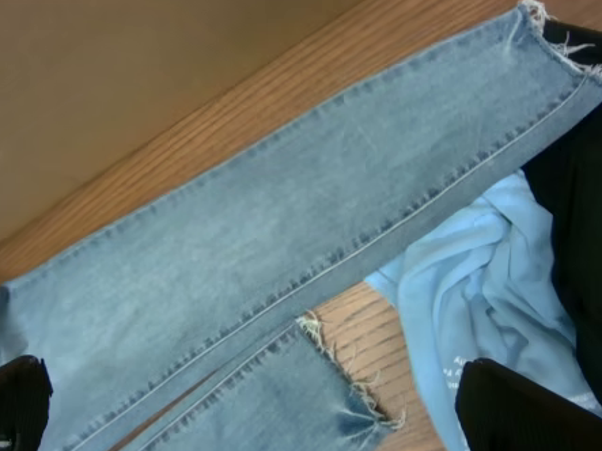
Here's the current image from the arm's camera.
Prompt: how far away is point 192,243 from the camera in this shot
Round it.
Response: 18 inches, roughly.

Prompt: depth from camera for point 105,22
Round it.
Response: It's 12 inches away.

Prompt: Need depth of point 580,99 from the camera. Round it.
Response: That's 13 inches.

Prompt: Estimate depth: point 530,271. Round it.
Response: That's 13 inches.

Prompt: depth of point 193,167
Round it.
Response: Roughly 18 inches.

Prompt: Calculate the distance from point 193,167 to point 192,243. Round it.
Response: My estimate is 3 inches.

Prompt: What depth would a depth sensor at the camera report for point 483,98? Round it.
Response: Approximately 15 inches.

